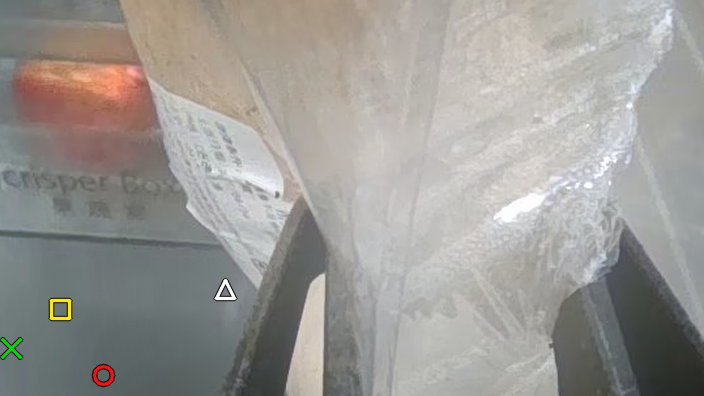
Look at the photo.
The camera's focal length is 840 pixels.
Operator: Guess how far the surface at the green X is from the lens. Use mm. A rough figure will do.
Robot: 713
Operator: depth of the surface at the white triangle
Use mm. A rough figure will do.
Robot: 643
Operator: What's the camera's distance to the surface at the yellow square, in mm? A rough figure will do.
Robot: 673
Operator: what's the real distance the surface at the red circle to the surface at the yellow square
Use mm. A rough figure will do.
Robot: 88
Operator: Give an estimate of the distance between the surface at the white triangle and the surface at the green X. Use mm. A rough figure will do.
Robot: 210
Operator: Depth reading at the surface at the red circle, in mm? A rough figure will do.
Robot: 730
